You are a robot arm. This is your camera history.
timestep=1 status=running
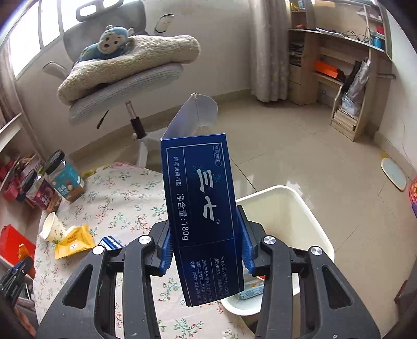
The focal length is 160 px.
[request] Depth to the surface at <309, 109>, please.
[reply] 113.6 centimetres.
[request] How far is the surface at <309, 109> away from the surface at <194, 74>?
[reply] 102.5 centimetres.
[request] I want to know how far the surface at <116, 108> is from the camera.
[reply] 104.8 centimetres.
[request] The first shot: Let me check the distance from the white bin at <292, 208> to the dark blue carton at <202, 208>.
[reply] 31.8 centimetres.
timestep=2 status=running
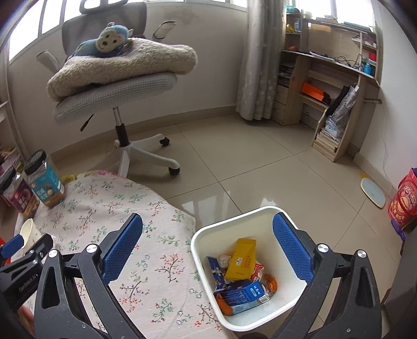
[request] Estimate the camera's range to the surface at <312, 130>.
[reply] 133.0 centimetres.
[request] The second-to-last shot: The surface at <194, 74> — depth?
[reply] 111.4 centimetres.
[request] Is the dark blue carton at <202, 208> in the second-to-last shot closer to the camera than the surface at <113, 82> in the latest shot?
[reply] Yes.
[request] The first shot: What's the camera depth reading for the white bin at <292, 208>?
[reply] 32.9 centimetres.
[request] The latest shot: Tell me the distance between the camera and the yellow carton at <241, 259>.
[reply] 38.2 centimetres.
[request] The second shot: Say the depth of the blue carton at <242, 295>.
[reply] 31.4 centimetres.
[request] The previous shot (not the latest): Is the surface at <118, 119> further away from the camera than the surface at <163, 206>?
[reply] Yes.
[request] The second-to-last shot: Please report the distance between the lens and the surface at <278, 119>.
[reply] 105.7 centimetres.
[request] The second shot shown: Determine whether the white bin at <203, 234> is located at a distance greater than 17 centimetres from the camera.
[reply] Yes.
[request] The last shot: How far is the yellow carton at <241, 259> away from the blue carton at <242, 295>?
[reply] 10.2 centimetres.
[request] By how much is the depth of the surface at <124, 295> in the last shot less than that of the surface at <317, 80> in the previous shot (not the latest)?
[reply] 85.9 centimetres.
